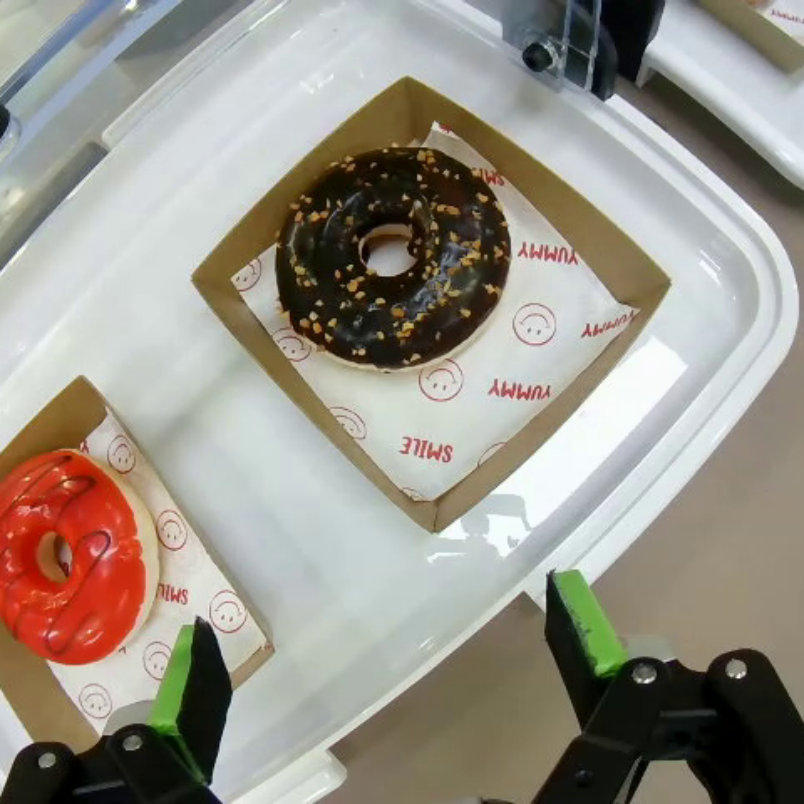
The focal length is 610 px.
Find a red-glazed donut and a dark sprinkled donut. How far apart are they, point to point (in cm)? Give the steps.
Red-glazed donut: pixel (76, 618), depth ≈ 23.5 cm
Dark sprinkled donut: pixel (384, 322), depth ≈ 21.8 cm
Difference across the image ≈ 17.5 cm
Depth difference = 23.5 - 21.8 = 1.7 cm
Distance = √(difference across the image² + depth difference²) = √(17.5² + 1.7²) = 17.6 cm
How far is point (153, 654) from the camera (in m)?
0.250
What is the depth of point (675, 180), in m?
0.211
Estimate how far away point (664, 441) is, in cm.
20.7
